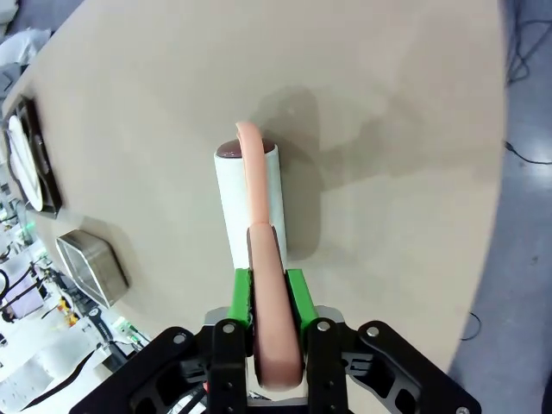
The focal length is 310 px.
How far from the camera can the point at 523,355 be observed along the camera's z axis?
1.05 metres

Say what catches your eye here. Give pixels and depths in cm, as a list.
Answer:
- roller (231, 203): 20.2 cm
- table (388, 103): 17.5 cm

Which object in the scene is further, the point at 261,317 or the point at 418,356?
the point at 261,317

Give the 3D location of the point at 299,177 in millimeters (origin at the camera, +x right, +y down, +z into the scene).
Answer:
(17, -26, 232)

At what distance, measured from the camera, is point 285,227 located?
0.853ft

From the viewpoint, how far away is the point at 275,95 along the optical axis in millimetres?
213

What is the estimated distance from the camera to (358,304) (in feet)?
0.84

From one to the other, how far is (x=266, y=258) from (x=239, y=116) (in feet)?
0.43

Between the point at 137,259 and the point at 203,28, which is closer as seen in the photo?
the point at 203,28

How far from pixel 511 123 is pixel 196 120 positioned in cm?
101.2

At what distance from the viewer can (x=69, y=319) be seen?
182.7 cm

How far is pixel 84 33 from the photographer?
0.985 ft

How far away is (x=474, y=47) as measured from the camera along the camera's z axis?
13.2 cm

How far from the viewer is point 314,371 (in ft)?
0.28

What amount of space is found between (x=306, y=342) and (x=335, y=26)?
0.18 meters

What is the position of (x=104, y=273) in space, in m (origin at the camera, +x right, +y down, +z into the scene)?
(-0.289, 0.104, 0.466)

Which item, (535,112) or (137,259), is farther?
(535,112)

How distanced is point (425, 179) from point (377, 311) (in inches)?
4.91
